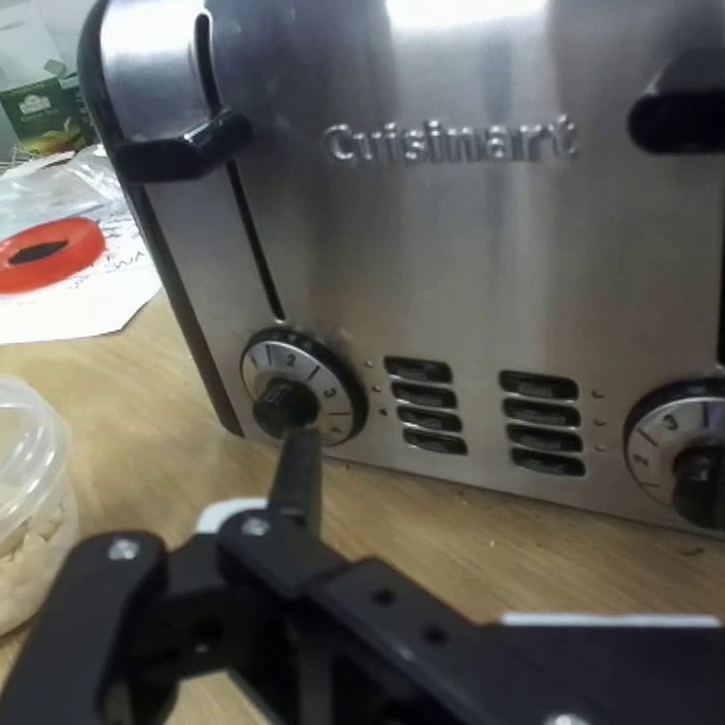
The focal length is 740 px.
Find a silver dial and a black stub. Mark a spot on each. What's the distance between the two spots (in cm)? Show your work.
Silver dial: at (275, 358), depth ≈ 24.5 cm
Black stub: at (33, 253), depth ≈ 51.4 cm
Offset in the image plane ≈ 22.3 cm
Depth offset = 51.4 − 24.5 = 26.9 cm
Straight-line distance = √(offset in the image plane² + depth offset²) = √(22.3² + 26.9²) = 34.9 cm
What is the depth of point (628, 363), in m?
0.19
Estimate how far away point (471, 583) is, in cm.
23.7
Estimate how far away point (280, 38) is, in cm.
18.9
